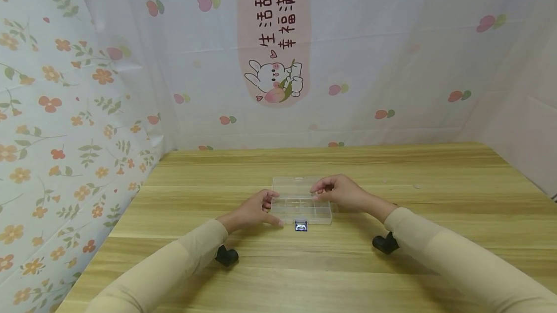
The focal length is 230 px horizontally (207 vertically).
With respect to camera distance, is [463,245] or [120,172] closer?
[463,245]

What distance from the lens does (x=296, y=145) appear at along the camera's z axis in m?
0.761

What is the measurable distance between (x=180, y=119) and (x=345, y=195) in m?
0.526

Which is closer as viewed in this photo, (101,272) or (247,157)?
(101,272)

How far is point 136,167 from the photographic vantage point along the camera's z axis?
0.641 m

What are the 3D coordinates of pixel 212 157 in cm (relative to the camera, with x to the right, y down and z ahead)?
(-21.6, 0.2, 74.7)

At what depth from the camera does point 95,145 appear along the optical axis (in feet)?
1.649

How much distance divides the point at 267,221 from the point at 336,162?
31.4 centimetres

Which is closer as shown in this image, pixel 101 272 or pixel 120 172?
pixel 101 272

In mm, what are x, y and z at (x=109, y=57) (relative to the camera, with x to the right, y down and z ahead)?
(-376, -245, 485)

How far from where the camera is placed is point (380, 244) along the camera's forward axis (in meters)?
0.452

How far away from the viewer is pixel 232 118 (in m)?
0.681

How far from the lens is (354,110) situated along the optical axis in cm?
66.0

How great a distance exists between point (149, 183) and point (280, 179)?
0.384m

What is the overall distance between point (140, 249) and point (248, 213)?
264 mm

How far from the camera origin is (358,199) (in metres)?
0.457

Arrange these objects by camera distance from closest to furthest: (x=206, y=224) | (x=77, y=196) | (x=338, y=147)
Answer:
1. (x=206, y=224)
2. (x=77, y=196)
3. (x=338, y=147)

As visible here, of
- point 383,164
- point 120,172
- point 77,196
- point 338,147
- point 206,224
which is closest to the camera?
point 206,224

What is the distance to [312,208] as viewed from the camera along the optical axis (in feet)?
1.817

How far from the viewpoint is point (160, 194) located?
0.624 metres

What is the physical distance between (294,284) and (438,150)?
0.583m

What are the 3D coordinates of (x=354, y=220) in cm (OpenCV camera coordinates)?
(16.6, 15.5, 53.3)

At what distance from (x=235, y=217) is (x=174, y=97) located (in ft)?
1.381
